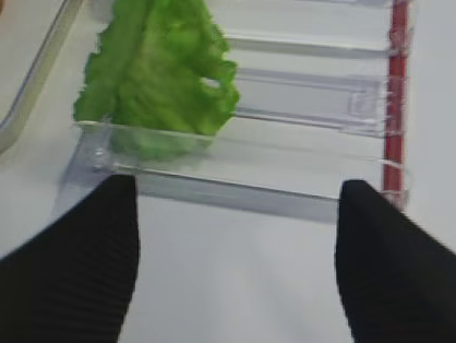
Input: Sideways adjustment for the red strip?
Output: 8.2 cm right, approximately.
Input: Where along the depth axis is the red strip, counting from the camera?
Output: 29.1 cm from the camera.
